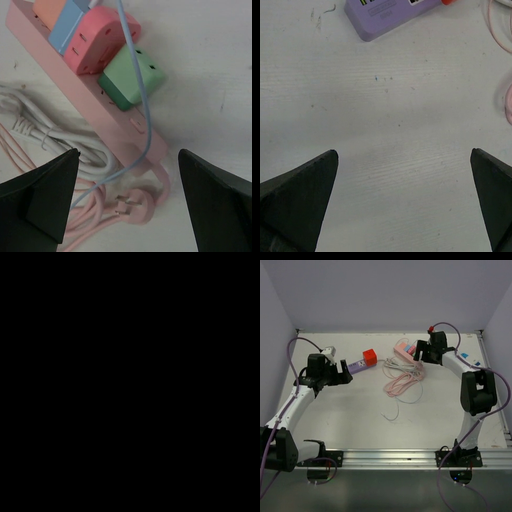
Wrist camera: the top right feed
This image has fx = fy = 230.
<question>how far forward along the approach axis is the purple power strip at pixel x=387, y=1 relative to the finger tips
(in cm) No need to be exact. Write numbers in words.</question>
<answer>seventeen centimetres</answer>
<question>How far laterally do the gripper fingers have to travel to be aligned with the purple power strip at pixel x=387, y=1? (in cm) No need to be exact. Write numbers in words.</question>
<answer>two centimetres to the left</answer>
